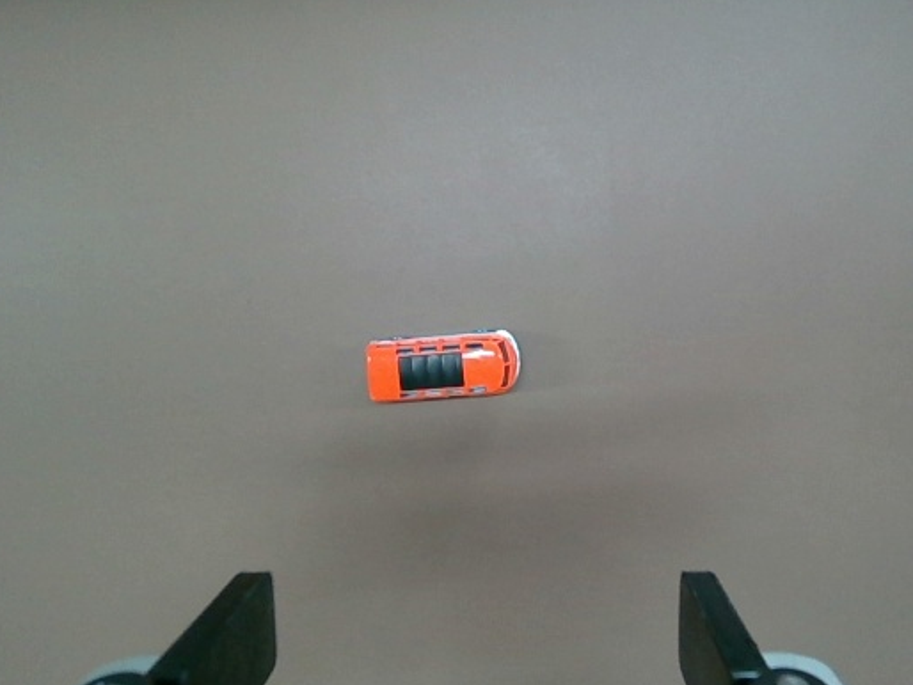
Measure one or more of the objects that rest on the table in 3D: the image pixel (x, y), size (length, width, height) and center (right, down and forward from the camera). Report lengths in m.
- orange toy van: [478, 362]; [0.118, 0.050, 0.043]; [-0.008, 0.017, 0.565] m

